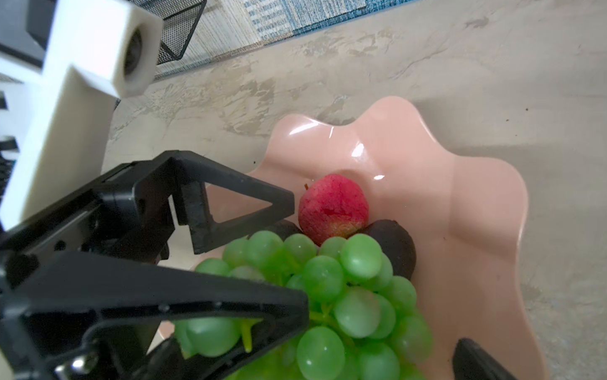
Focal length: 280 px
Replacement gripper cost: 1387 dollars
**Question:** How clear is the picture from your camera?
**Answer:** It's a little soft and grainy, but the main objects are easy to make out.

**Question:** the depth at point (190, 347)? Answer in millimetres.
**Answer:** Point (190, 347) sits about 99 mm away.

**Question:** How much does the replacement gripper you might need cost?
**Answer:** 1387 dollars

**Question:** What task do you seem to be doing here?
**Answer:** Picking up or placing grapes

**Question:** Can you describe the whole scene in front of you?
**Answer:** A black and white gripper reaches over a wavy-edged pink bowl holding green grapes, a round red fruit and some dark items. The bowl sits on a light, stone-patterned surface. A blue and white patterned material and part of a black mesh object are visible near the top.

